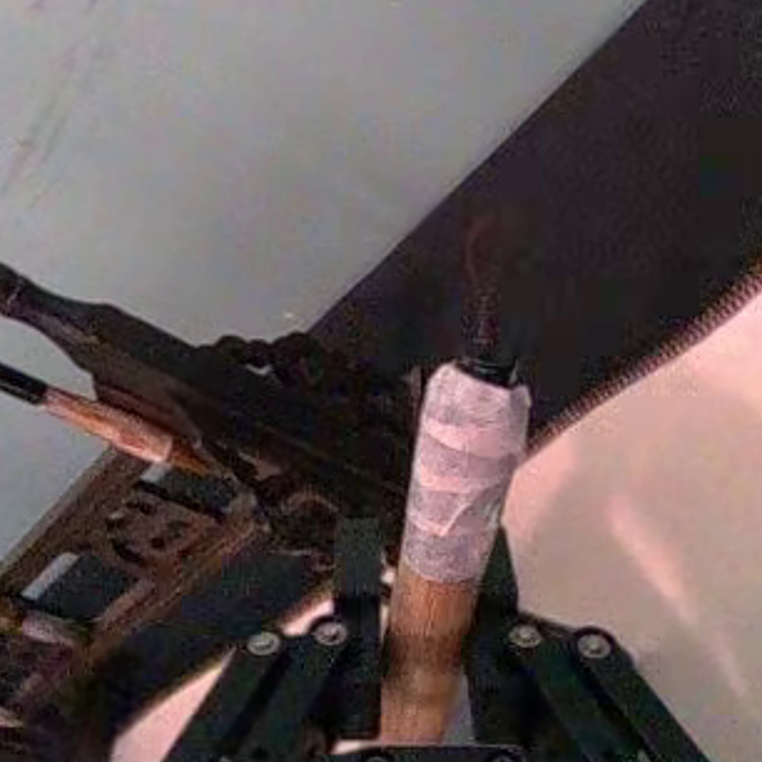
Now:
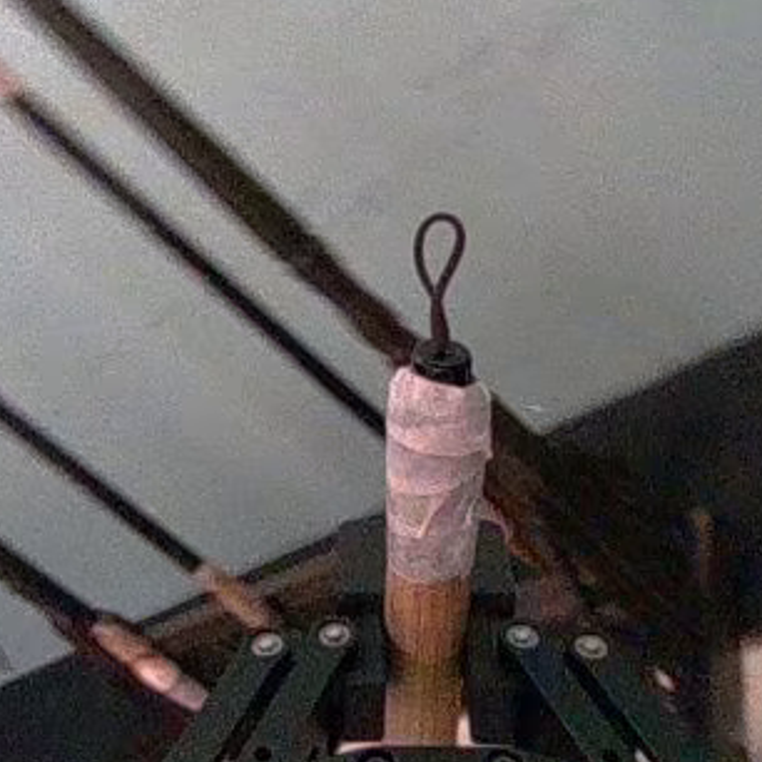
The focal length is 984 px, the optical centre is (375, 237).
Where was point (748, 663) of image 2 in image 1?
hidden
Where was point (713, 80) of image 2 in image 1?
out of view
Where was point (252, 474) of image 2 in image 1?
[36, 462]
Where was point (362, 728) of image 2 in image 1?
on the gripper
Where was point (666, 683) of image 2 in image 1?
hidden
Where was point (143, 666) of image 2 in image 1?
out of view
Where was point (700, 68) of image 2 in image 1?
out of view
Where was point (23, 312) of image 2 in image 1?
out of view
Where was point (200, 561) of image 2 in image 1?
out of view
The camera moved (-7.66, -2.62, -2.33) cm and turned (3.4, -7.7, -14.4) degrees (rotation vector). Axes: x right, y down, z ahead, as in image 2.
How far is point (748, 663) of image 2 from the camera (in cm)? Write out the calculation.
Same point in image 1: hidden, so can't triangulate
Depth by eye ≈ 32.6 cm
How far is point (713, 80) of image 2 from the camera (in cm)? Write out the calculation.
Same point in image 1: out of view, so can't triangulate
Depth by eye ≈ 38.6 cm
